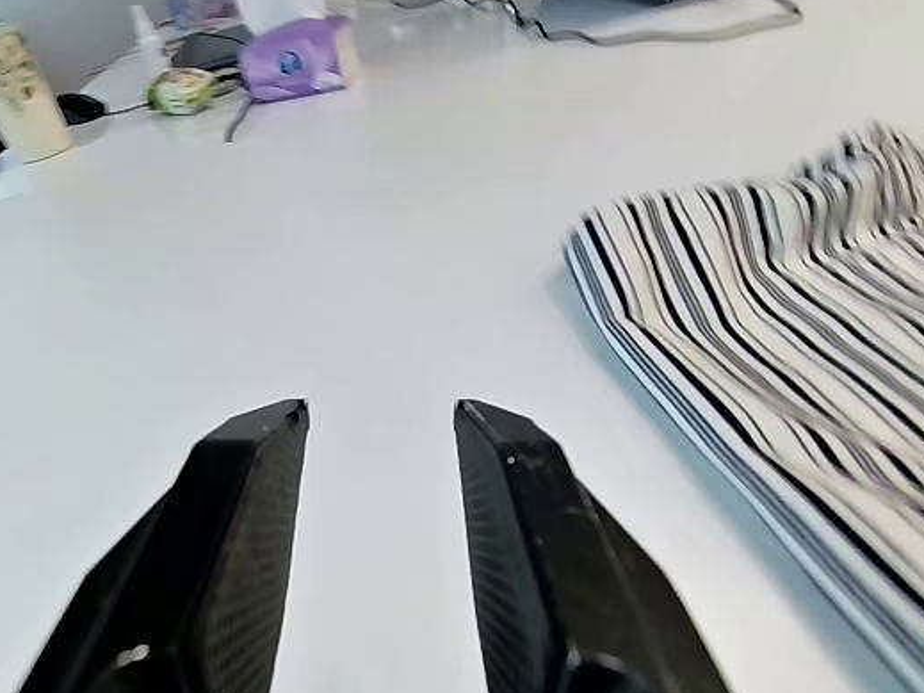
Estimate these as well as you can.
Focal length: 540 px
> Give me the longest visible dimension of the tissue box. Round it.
13 cm
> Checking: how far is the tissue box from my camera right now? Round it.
62 cm
